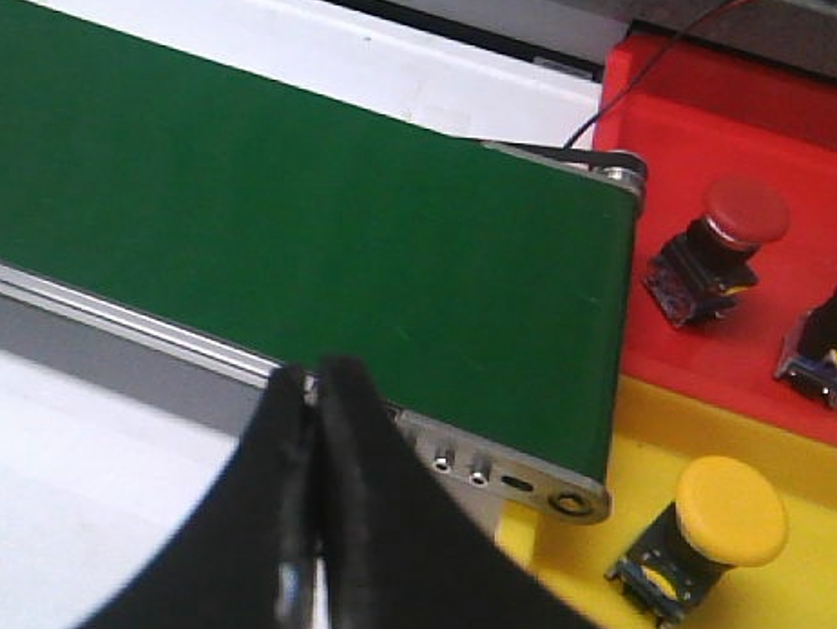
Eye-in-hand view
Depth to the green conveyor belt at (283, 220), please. 15.1 inches
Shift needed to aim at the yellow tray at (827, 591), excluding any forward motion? 8.3 inches right, 8.5 inches down
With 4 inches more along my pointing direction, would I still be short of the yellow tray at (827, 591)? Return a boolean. True
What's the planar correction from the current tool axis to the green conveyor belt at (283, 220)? 0.6 inches left, 3.0 inches down
